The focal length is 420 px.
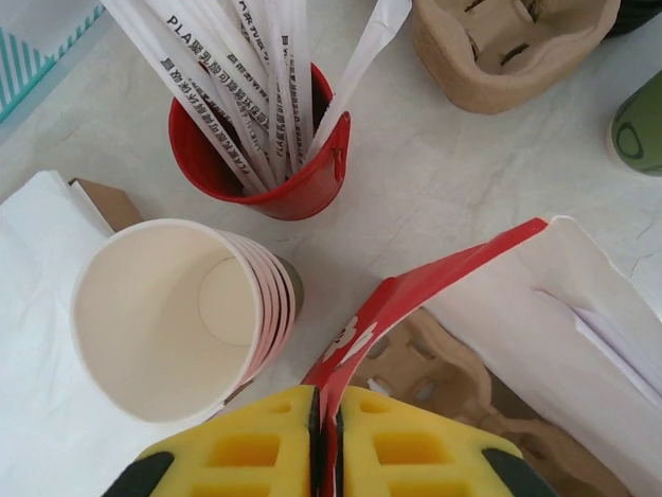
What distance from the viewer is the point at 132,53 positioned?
14.57 inches

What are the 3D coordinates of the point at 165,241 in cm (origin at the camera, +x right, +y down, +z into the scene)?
(-8.0, -0.4, 20.0)

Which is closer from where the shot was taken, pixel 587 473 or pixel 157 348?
pixel 157 348

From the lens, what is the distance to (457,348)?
0.920 feet

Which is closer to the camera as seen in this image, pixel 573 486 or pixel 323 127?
pixel 323 127

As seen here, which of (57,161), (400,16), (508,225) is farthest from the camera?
(57,161)

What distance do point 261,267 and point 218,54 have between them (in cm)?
11.8

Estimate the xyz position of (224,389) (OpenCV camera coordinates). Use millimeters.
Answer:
(-49, 65, 191)

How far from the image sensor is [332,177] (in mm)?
287

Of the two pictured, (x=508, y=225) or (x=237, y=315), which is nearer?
(x=237, y=315)

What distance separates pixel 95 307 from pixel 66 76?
30.8 centimetres

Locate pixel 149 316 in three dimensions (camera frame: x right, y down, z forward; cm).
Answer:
(-9.9, 3.7, 22.5)

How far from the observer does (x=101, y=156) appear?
370mm

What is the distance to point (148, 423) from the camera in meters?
0.17

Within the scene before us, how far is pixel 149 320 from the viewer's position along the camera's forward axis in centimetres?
22.5

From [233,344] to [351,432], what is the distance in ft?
0.73

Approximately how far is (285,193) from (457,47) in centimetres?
13.6

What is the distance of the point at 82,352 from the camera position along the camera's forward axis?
0.18 meters

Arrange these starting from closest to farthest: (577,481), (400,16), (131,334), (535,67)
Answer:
1. (400,16)
2. (131,334)
3. (535,67)
4. (577,481)

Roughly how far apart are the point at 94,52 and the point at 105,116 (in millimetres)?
62

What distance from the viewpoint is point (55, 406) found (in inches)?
11.83

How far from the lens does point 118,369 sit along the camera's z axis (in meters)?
0.19

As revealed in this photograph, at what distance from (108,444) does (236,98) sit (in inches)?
10.19
